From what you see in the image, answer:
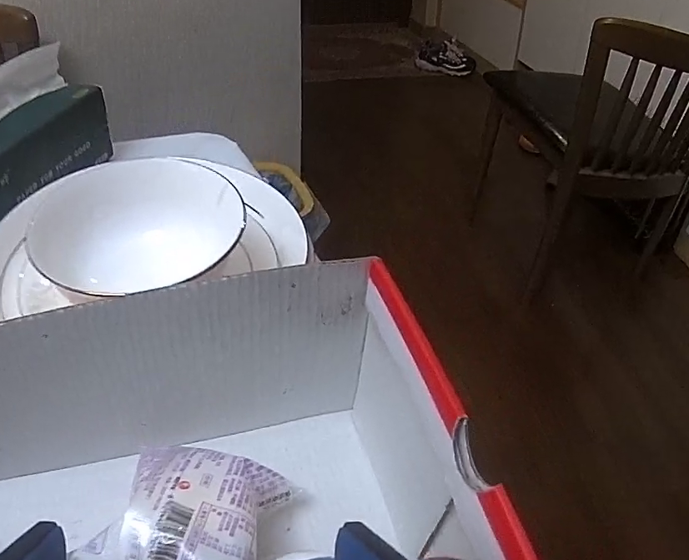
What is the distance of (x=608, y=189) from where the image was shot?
4.350ft

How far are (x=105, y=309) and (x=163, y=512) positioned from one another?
3.37 inches

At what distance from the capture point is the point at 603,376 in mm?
1406

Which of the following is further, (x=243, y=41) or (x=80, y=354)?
(x=243, y=41)

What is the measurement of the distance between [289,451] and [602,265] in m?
1.613

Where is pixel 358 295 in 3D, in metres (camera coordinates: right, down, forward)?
(0.006, 0.007, 0.278)

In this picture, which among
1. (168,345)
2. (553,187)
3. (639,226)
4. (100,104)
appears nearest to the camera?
(168,345)

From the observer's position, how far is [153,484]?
9.23 inches

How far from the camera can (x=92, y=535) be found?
0.860 feet

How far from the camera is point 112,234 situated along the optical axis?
33.8cm

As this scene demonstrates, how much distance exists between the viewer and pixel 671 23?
1585 mm

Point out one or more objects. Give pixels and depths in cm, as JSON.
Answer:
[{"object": "red-edged cardboard box", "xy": [67, 394], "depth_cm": 25.6}, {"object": "purple snack packet", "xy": [200, 517], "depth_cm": 22.5}]

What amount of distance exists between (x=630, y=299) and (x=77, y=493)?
5.402ft

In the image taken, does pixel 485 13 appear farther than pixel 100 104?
Yes

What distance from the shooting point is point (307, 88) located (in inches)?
93.40

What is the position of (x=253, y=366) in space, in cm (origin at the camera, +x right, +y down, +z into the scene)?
(-4.2, 4.1, 28.8)

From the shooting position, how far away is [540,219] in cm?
184.2

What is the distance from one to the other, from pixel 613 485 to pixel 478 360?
42.0 centimetres
